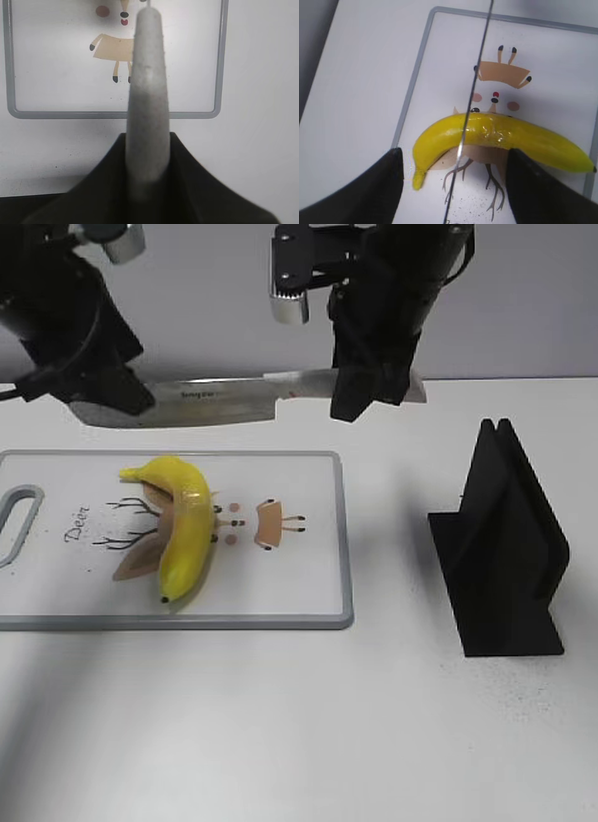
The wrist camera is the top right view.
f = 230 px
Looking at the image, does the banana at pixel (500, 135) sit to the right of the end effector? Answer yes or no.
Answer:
Yes.
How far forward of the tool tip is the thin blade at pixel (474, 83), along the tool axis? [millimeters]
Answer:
The forward offset of the thin blade at pixel (474, 83) from the gripper's fingertips along the tool axis is 173 mm.
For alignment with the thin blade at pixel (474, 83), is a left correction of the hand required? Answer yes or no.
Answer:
No.
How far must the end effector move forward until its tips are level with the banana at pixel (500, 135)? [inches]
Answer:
The remaining forward travel before the fingers are even with the banana at pixel (500, 135) is 4.3 in.
